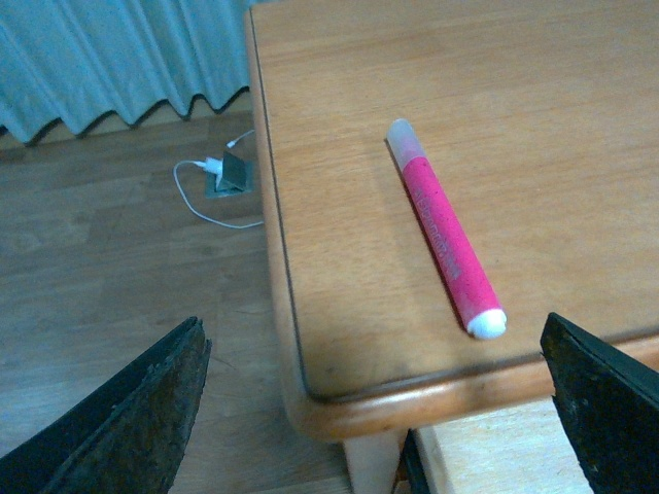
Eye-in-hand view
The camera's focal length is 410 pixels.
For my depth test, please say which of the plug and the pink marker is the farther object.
The plug
